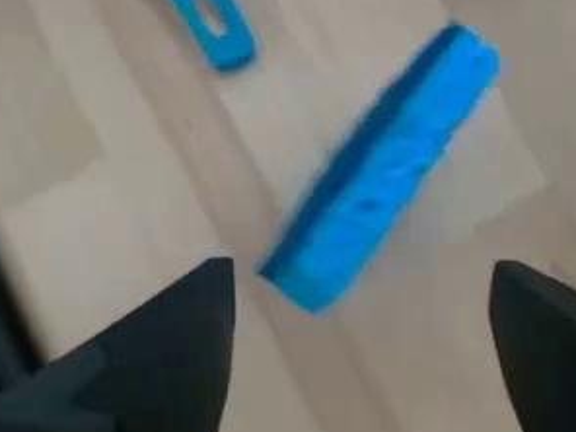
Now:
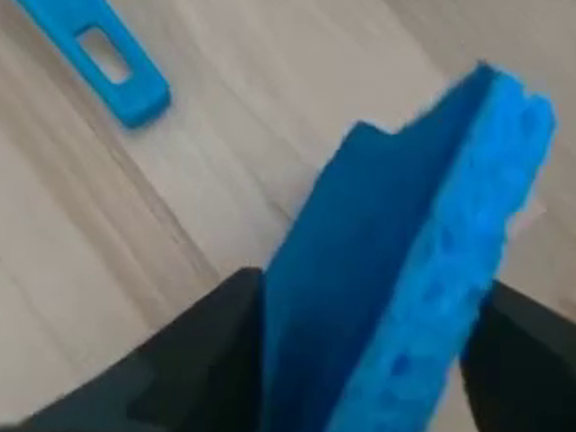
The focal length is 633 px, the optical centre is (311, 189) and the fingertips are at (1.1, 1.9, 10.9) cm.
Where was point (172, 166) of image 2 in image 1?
[249, 106]
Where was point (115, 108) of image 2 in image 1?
[211, 54]
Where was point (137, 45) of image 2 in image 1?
[235, 8]
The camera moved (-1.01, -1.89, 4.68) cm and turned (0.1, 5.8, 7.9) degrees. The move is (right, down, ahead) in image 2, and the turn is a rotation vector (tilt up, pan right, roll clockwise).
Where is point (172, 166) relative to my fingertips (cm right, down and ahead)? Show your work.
In image 1: (249, 106)
Lens distortion: small
Without the rotation = (249, 106) rotated by (-0.1, -5.8, -7.9) degrees = (173, 120)
Disparity in y = 120 − 166 = -46 px
Pixels from centre = 120 − 189 = -69 px
Depth = (focal length × move down − pixels from centre × move ahead) / disparity = (633 × (-1.89) − (-69) × 4.68) / (-46) = (-1196.37 − (-322.92)) / (-46) = -873.45 / (-46) = 19.0 cm
Right of the camera = (x − centre x) × depth / focal length = (172 − 311) × 19.0 / 633 = -4.2 cm
Down from the camera = (y − centre y) × depth / focal length = (166 − 189) × 19.0 / 633 = -0.7 cm
Offset = (right, down, depth) − fingertips = (-4.2, -0.7, 19.0) − (1.1, 1.9, 10.9) = (-5.3, -2.6, 8.1) cm
If I closed now, would that point be between the fingertips? no
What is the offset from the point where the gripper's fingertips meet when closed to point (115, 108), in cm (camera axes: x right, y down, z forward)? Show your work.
In image 1: (211, 54)
Lens distortion: small
Without the rotation = (211, 54) rotated by (-0.1, -5.8, -7.9) degrees = (126, 72)
Disparity in y = 72 − 108 = -36 px
Pixels from centre = 72 − 189 = -117 px
Depth = (focal length × move down − pixels from centre × move ahead) / disparity = (633 × (-1.89) − (-117) × 4.68) / (-36) = (-1196.37 − (-547.56)) / (-36) = -648.81 / (-36) = 18.0 cm
Right of the camera = (x − centre x) × depth / focal length = (115 − 311) × 18.0 / 633 = -5.6 cm
Down from the camera = (y − centre y) × depth / focal length = (108 − 189) × 18.0 / 633 = -2.3 cm
Offset = (right, down, depth) − fingertips = (-5.6, -2.3, 18.0) − (1.1, 1.9, 10.9) = (-6.7, -4.2, 7.1) cm
If I closed now, would that point be between the fingertips? no
